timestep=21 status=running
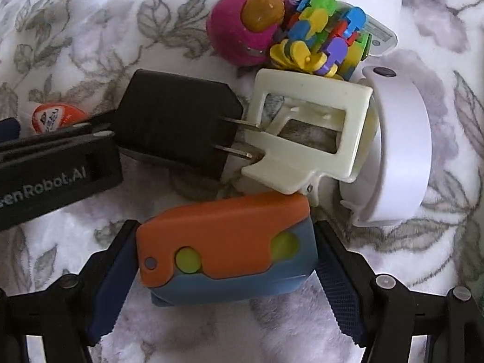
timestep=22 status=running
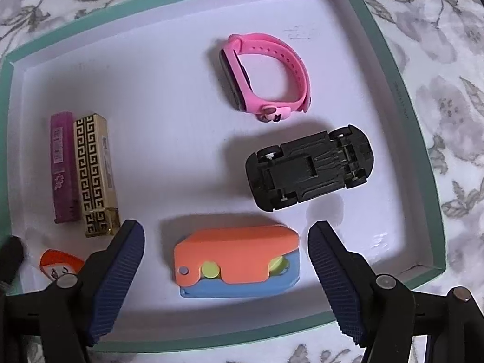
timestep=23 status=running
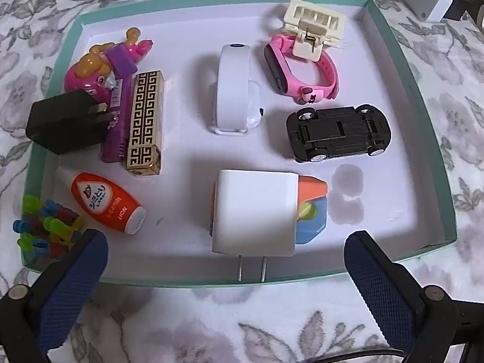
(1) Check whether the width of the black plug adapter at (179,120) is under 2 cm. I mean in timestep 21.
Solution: No
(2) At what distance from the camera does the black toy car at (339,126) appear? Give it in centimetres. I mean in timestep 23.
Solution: The z-distance from the camera to the black toy car at (339,126) is 17.4 cm.
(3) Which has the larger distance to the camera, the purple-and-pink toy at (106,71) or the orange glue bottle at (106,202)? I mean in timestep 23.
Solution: Looking at the purple-and-pink toy at (106,71) and the orange glue bottle at (106,202), the one further back is the purple-and-pink toy.
